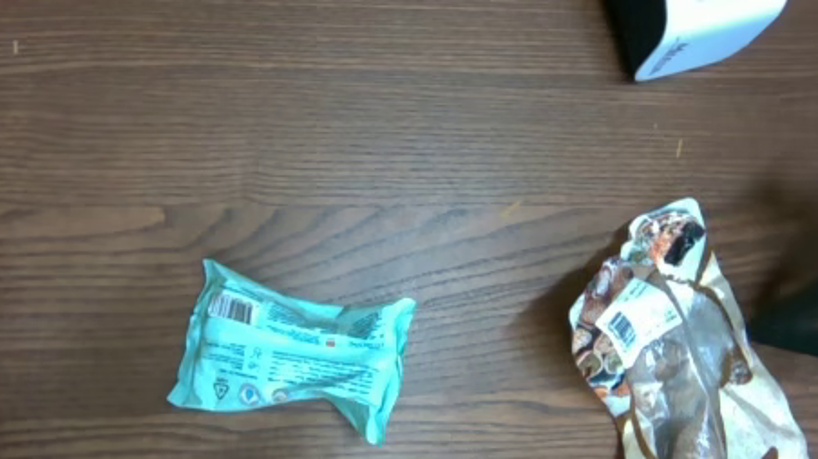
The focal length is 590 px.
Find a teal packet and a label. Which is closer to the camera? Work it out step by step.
Teal packet: pixel (279, 349), depth ≈ 32.6 cm
Label: pixel (641, 315), depth ≈ 36.1 cm
Compare the depths: 32.6 < 36.1
Closer to the camera: teal packet
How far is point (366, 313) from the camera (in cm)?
35.5
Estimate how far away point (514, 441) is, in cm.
37.5
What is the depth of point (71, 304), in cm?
33.9
